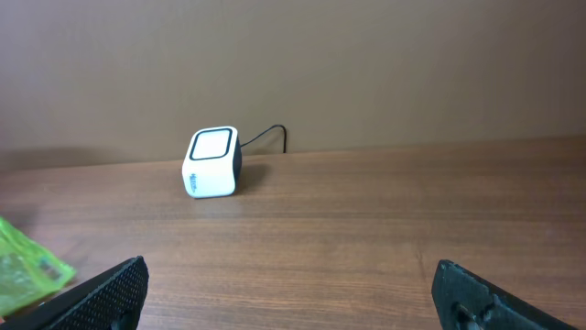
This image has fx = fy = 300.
Gripper shoves the white barcode scanner sideways, camera view: which way does it go, right or left?
=> left
Hit the green snack bag at 35,274 sideways toward the nearest side edge of the frame. Which way is that, right or left?
=> left
